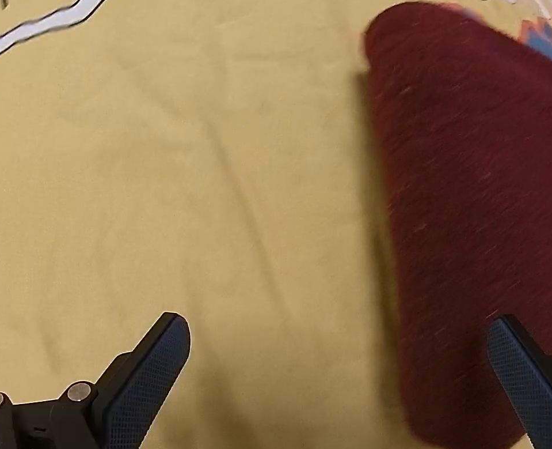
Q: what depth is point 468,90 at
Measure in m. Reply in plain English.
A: In this image, the depth of point 468,90 is roughly 0.144 metres.
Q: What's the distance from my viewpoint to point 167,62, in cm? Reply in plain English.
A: The camera sees point 167,62 at a depth of 22.6 centimetres.
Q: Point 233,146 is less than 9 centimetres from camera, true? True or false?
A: False
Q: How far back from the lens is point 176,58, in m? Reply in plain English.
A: The depth of point 176,58 is 0.227 metres.
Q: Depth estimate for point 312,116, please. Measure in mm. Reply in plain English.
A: Seen from the camera, point 312,116 lies at a depth of 218 millimetres.
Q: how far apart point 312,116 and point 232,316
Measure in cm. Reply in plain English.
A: The distance from point 312,116 to point 232,316 is 13.0 centimetres.
